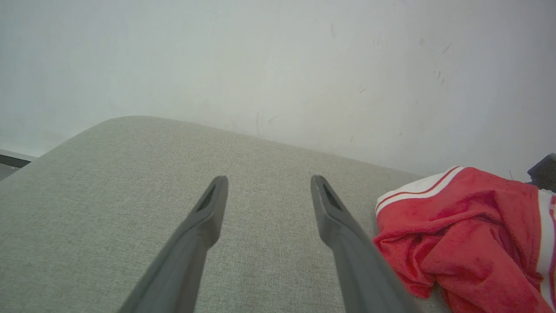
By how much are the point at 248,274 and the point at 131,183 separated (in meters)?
0.176

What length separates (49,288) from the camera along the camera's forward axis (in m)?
0.151

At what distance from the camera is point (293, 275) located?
0.194 m

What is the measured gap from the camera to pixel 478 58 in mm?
479

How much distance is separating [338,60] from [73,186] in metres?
0.520

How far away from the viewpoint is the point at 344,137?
1.957 ft

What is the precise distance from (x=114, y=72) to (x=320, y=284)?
25.12 inches

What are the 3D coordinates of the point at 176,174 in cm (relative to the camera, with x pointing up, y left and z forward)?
(-3.0, 12.9, 27.7)

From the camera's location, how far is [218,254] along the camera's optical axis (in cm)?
19.7

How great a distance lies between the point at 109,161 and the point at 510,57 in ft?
2.741

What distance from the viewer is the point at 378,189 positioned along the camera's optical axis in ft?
1.144

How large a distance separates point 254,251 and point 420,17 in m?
0.560

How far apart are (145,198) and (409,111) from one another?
0.605m

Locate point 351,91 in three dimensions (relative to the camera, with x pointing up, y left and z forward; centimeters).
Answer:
(15.1, -18.7, 53.2)

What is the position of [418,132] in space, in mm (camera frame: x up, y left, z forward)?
(53, -391, 582)

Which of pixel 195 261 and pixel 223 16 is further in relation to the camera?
pixel 223 16

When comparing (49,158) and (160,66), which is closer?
(49,158)

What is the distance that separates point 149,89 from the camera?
54.3 cm

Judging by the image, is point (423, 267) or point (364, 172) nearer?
point (423, 267)

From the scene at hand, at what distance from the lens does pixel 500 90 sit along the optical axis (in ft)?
1.677

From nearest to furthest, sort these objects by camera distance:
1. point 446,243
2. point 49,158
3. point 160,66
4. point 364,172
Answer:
1. point 446,243
2. point 49,158
3. point 364,172
4. point 160,66

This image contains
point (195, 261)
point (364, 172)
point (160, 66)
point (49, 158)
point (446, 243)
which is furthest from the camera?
point (160, 66)

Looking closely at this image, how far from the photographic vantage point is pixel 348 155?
0.624 metres
